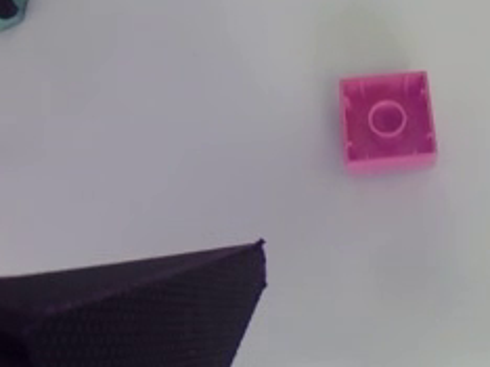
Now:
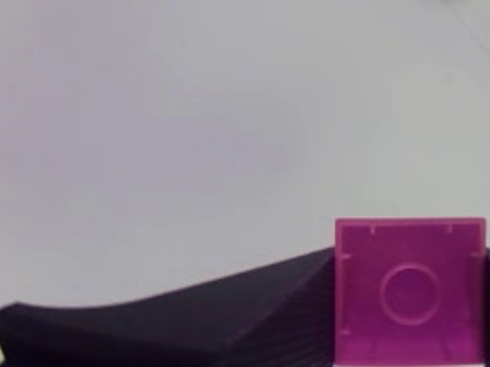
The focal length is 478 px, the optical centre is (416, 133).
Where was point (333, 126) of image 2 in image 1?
[334, 15]
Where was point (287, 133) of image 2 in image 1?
[281, 28]
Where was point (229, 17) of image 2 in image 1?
out of view
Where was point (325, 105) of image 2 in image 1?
out of view
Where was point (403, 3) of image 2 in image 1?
out of view
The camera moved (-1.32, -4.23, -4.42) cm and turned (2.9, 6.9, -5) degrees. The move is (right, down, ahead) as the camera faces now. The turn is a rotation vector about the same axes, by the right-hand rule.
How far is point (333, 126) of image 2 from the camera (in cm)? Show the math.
In image 1: (334, 15)
Lens distortion: small
With the camera's turn undone = (334, 15) rotated by (-2.9, -6.9, 5) degrees = (284, 28)
Disparity in y = 28 - 126 = -98 px
Pixels from centre = 28 - 133 = -105 px
Depth = (focal length * move down - pixels from centre * move ahead) / disparity = (478 * (-4.23) - (-105) * (-4.42)) / (-98) = (-2021.94 - 464.1) / (-98) = -2486.04 / (-98) = 25.4 cm
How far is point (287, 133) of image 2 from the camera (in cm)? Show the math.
In image 1: (281, 28)
Lens distortion: too large to triangulate
Estimated depth ≈ 23.8 cm
